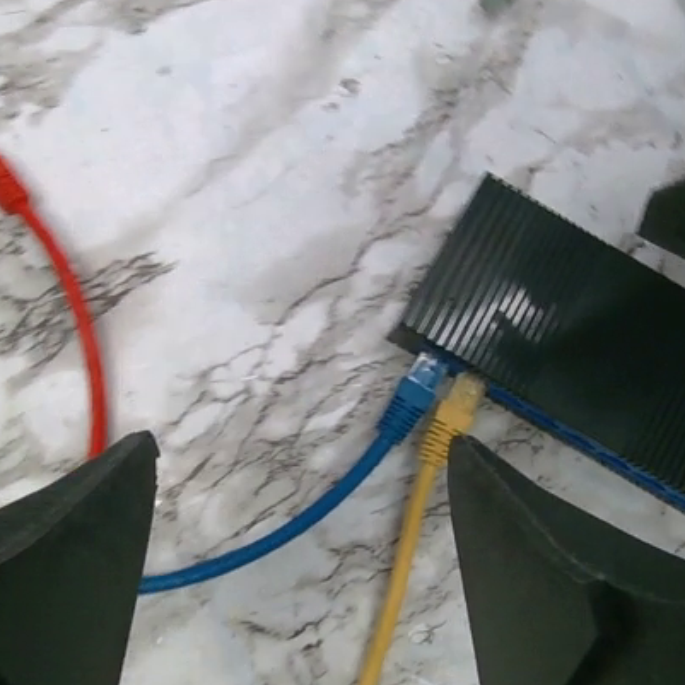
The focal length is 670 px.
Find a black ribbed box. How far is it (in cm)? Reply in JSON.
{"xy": [680, 398], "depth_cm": 22.9}
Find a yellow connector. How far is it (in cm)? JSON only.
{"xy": [453, 417], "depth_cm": 23.4}
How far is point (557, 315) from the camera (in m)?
0.232
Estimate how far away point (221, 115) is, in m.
0.266
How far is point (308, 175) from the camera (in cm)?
26.4
